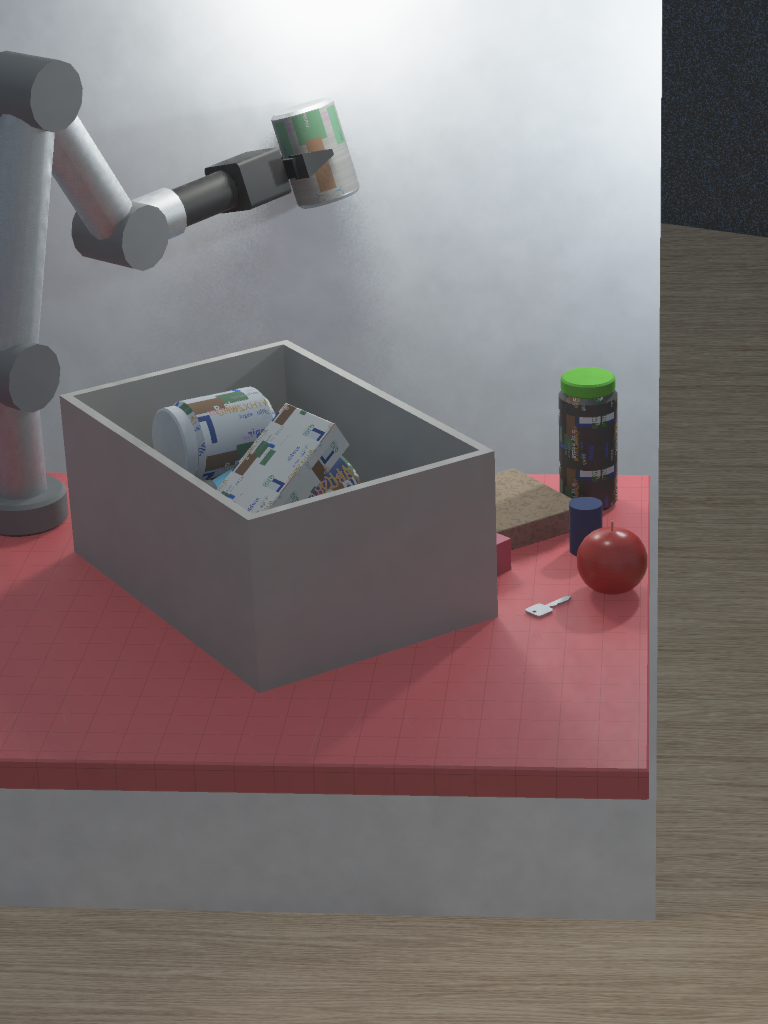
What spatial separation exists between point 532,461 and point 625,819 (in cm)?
50.8

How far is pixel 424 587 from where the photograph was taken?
91.55 inches

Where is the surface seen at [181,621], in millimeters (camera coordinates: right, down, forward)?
(-190, 103, 2371)

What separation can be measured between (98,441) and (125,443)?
6.3 cm

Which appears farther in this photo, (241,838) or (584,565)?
(241,838)

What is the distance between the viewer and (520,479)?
2.624m

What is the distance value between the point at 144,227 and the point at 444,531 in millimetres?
573

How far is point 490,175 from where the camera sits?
2.898 m

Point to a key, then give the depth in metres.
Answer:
[545,609], 2.389 metres

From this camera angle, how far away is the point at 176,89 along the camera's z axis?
289.3cm

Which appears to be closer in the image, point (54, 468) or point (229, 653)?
point (229, 653)

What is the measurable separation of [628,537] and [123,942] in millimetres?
1180

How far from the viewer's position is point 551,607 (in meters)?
2.397

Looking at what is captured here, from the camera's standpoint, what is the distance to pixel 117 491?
2.426m

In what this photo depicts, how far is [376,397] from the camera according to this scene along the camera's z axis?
2.462 metres

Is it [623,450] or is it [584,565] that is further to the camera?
[623,450]

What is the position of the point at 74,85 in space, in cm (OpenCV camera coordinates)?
(-30.6, -42.2, 249.7)

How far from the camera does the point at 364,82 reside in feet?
9.410
